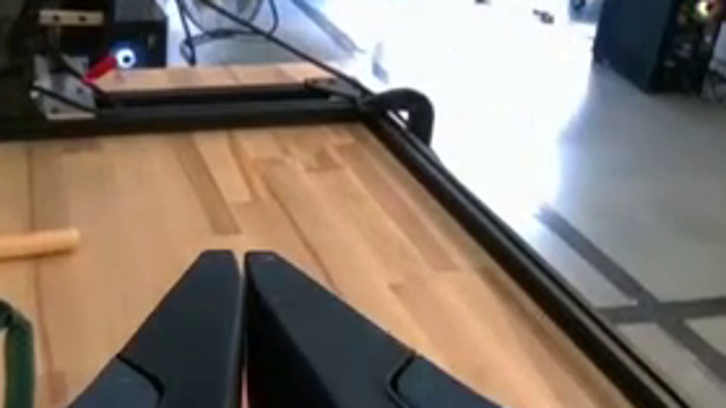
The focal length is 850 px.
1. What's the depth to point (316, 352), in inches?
3.1
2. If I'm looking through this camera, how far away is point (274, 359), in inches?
3.4
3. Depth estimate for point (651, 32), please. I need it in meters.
3.400
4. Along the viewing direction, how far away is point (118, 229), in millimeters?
652
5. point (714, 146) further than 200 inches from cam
No.
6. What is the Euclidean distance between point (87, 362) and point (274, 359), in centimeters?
46.8
